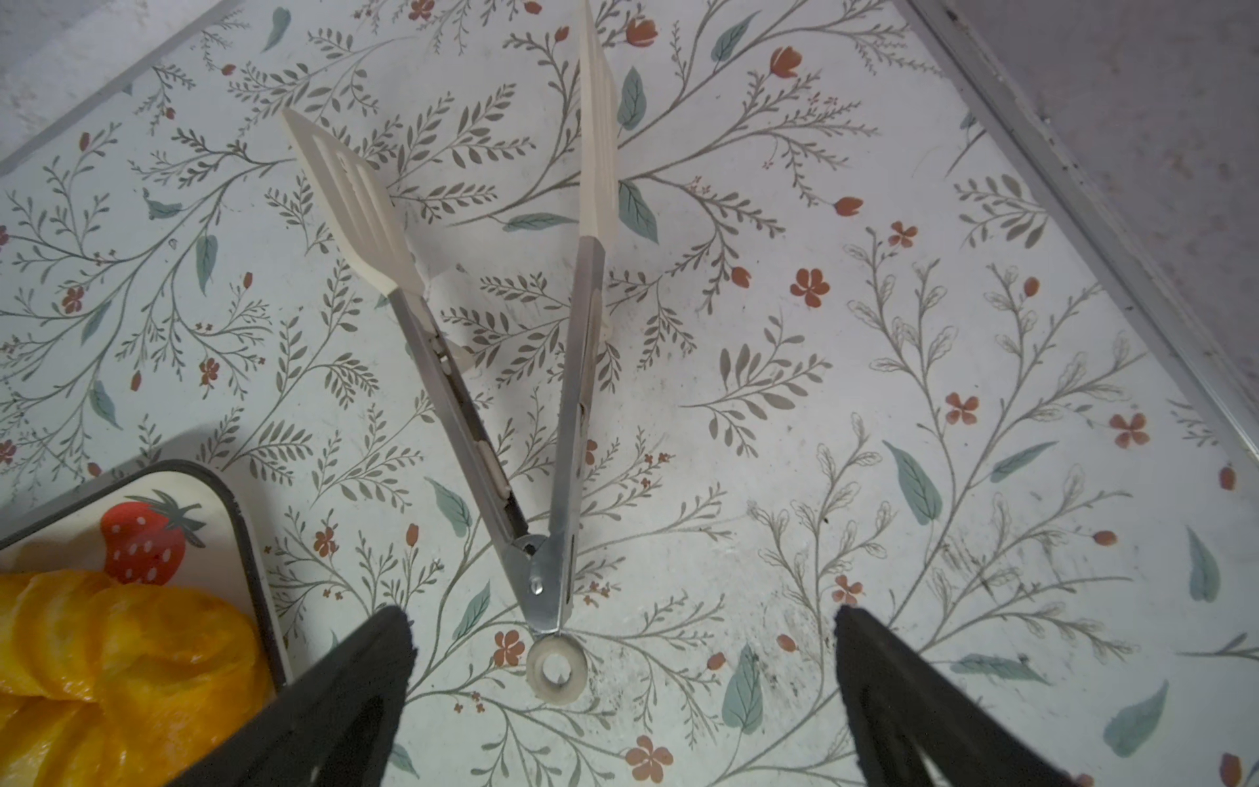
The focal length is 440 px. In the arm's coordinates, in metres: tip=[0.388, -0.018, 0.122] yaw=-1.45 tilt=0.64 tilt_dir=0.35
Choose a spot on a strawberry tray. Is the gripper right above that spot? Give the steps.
Strawberry tray: pixel (159, 528)
Going straight down, the gripper lands at: (660, 539)
Gap right in the picture ≈ -0.262 m
Gap up in the picture ≈ 0.001 m
Picture right, in the arm's axes = (cos(yaw), sin(yaw)) = (cos(-1.45), sin(-1.45)) = (0.121, -0.993)
Picture up, in the arm's axes = (-sin(yaw), cos(yaw)) = (0.993, 0.121)
Move = gap right × picture right + gap up × picture up = -0.262 × (0.121, -0.993) + 0.001 × (0.993, 0.121) = (-0.031, 0.260) m
Goal = tip + move = (0.388, -0.018) + (-0.031, 0.260) = (0.357, 0.242) m
Distance to move = √((-0.031)² + 0.260²) = 0.262 m
Lined up (within 0.02 m)? 0.262 ≥ 0.02, so no
